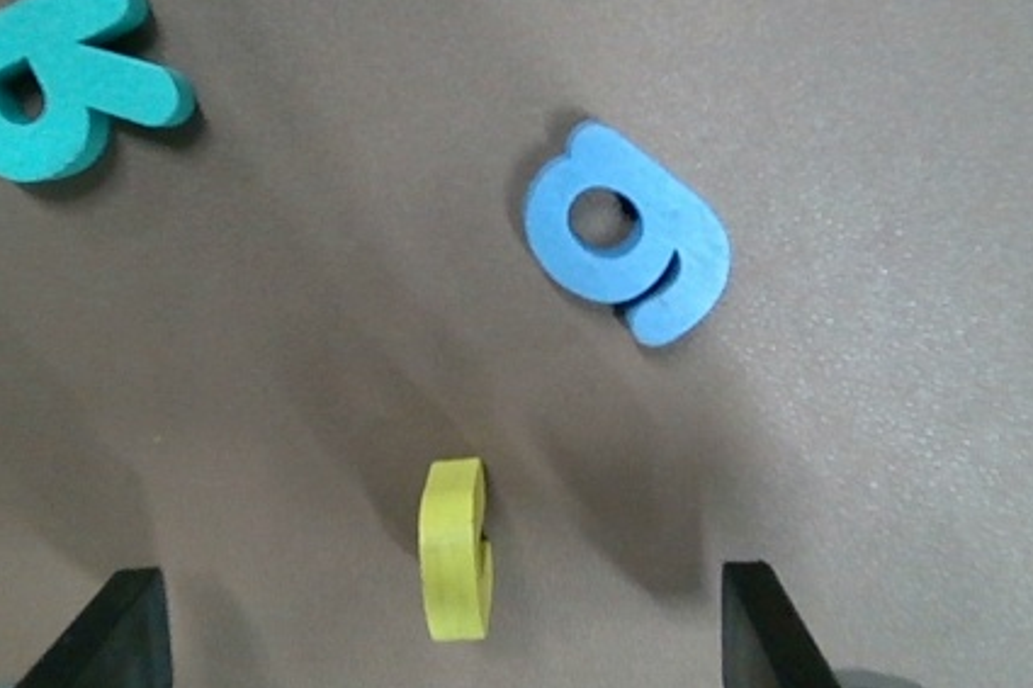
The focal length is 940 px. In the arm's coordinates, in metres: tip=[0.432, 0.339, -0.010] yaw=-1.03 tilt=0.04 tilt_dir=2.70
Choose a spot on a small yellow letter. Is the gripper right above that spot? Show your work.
Small yellow letter: pixel (458, 550)
Going straight down, the gripper lands at: (446, 577)
Offset right in the picture ≈ 0.005 m
Offset up in the picture ≈ 0.019 m
Picture right, in the arm's axes = (cos(yaw), sin(yaw)) = (cos(-1.03), sin(-1.03)) = (0.515, -0.857)
Picture up, in the arm's axes = (-sin(yaw), cos(yaw)) = (0.857, 0.515)
Move = offset right × picture right + offset up × picture up = 0.005 × (0.515, -0.857) + 0.019 × (0.857, 0.515) = (0.019, 0.006) m
Goal = tip + move = (0.432, 0.339) + (0.019, 0.006) = (0.451, 0.345) m
Length of the move = √(0.019² + 0.006²) = 0.01992 m
Lined up (within 0.02 m)? 0.01992 < 0.02, so yes
